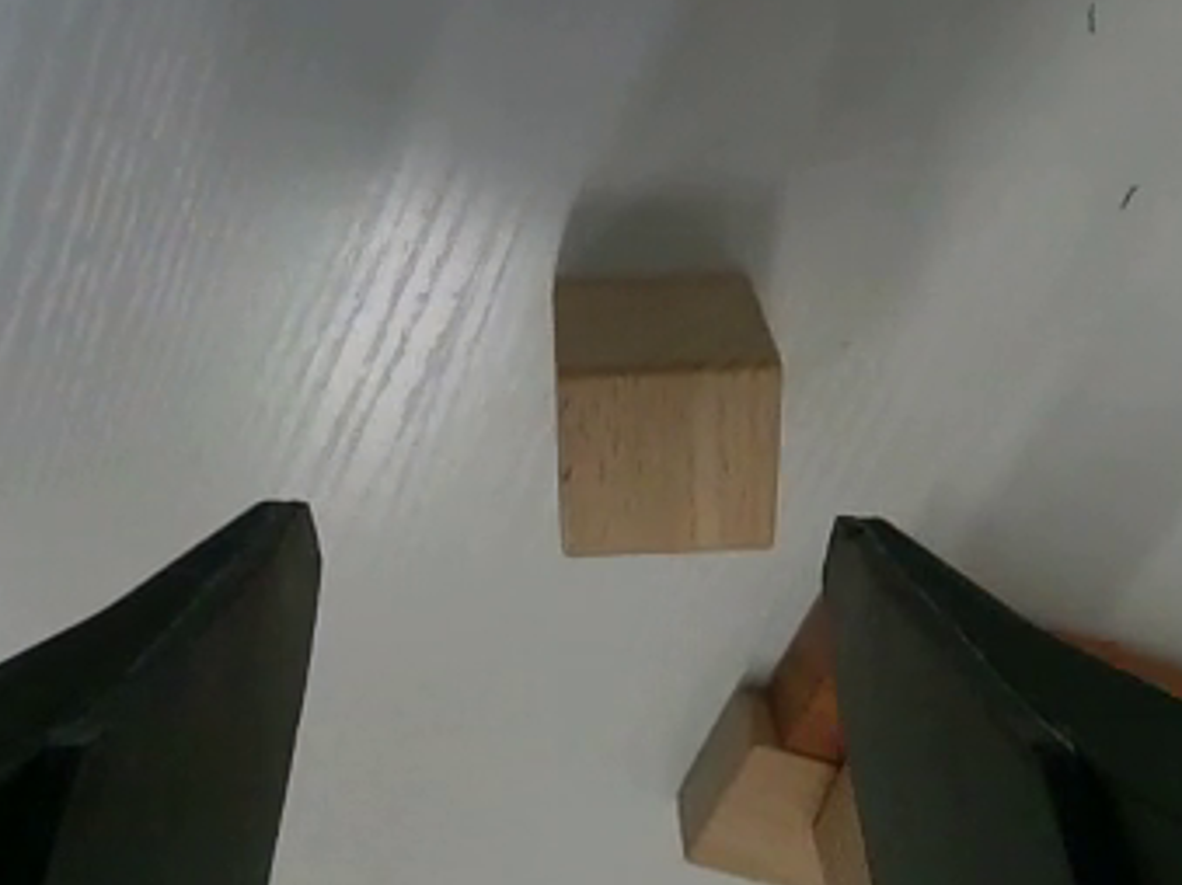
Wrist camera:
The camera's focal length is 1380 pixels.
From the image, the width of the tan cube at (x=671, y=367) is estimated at 3 centimetres.
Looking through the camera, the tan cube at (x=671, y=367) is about 18 centimetres away.
